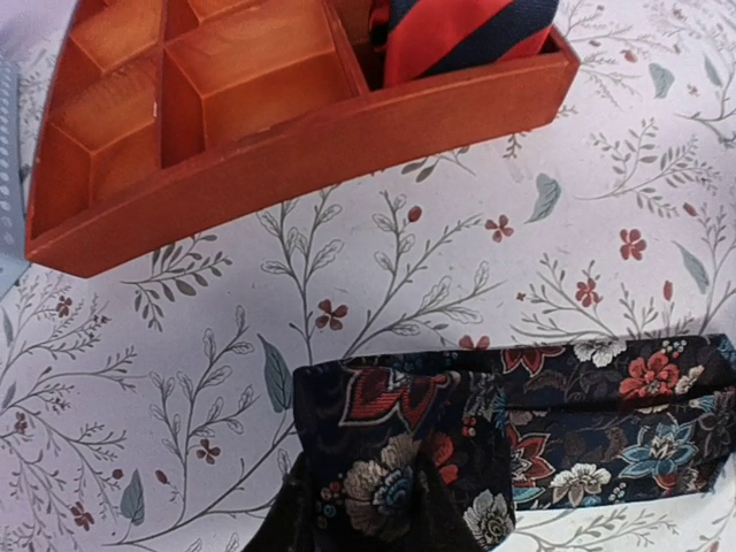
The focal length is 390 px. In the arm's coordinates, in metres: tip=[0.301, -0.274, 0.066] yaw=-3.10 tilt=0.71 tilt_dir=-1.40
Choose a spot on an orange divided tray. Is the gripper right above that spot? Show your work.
Orange divided tray: pixel (198, 114)
Going straight down, the gripper lands at: (382, 433)
Offset right in the image ≈ -0.097 m
Offset up in the image ≈ 0.159 m
Image right, in the arm's axes = (cos(yaw), sin(yaw)) = (cos(-3.10), sin(-3.10)) = (-0.999, -0.042)
Image up, in the arm's axes = (-sin(yaw), cos(yaw)) = (0.042, -0.999)
Move = offset right × image right + offset up × image up = -0.097 × (-0.999, -0.042) + 0.159 × (0.042, -0.999) = (0.104, -0.155) m
New position = tip + move = (0.301, -0.274) + (0.104, -0.155) = (0.405, -0.429) m
Distance to move = √(0.104² + (-0.155)²) = 0.187 m
Lined up (within 0.02 m)? 0.187 ≥ 0.02, so no
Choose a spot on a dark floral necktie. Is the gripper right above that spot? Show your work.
Dark floral necktie: pixel (428, 445)
Going straight down, the gripper lands at: (382, 433)
Offset right in the image ≈ 0.016 m
Offset up in the image ≈ 0.007 m (measured in the arm's xy plane; from this camera angle, the point appears below the landing spot)
Image right, in the arm's axes = (cos(yaw), sin(yaw)) = (cos(-3.10), sin(-3.10)) = (-0.999, -0.042)
Image up, in the arm's axes = (-sin(yaw), cos(yaw)) = (0.042, -0.999)
Move = offset right × image right + offset up × image up = 0.016 × (-0.999, -0.042) + 0.007 × (0.042, -0.999) = (-0.016, -0.008) m
New position = tip + move = (0.301, -0.274) + (-0.016, -0.008) = (0.285, -0.282) m
Distance to move = √((-0.016)² + (-0.008)²) = 0.018 m
Lined up (within 0.02 m)? 0.018 < 0.02, so yes
